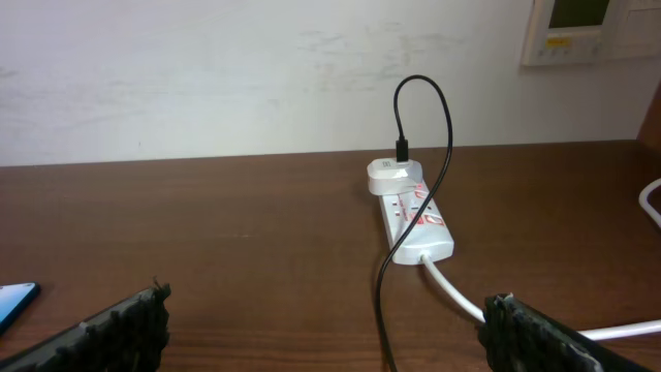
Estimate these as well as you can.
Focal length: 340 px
end effector tip to the phone distance = 40.1 cm
